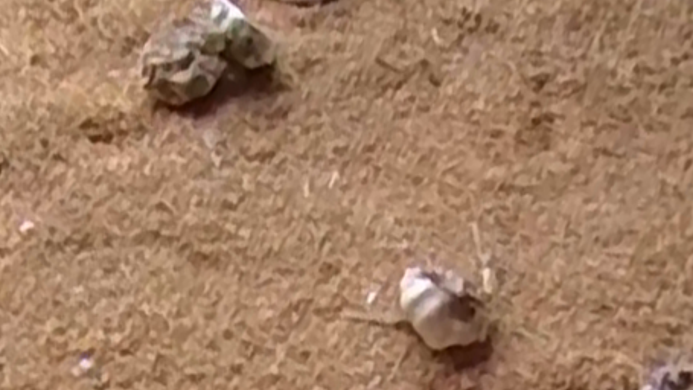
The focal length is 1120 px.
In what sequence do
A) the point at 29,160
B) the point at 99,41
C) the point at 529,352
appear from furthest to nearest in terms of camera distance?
the point at 99,41, the point at 29,160, the point at 529,352

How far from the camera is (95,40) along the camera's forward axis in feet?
3.239

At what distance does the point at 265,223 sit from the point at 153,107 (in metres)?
0.154

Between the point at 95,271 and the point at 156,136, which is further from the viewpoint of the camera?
the point at 156,136

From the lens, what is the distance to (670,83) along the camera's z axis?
1.038m

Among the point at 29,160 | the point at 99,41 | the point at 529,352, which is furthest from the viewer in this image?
the point at 99,41

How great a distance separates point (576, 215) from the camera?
2.966 feet

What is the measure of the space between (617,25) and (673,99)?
98mm

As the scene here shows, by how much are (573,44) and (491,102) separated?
0.114 m

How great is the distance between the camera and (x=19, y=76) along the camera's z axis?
0.946 m

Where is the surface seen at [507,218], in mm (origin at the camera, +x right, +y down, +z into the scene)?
(127, 19, 892)

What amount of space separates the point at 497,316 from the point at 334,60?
288mm

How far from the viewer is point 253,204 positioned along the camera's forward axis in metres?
0.882

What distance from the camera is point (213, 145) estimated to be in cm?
91.3

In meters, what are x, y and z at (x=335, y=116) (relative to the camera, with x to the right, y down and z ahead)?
(-0.009, -0.067, 0.958)

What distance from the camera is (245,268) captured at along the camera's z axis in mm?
846

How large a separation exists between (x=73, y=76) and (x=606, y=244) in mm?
465

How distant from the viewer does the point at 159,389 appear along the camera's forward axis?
0.764 metres

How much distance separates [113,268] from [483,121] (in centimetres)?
33.9

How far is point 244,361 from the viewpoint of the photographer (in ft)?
2.614

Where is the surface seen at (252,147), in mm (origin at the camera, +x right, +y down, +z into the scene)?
(-77, -39, 918)

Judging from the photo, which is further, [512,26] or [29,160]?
[512,26]
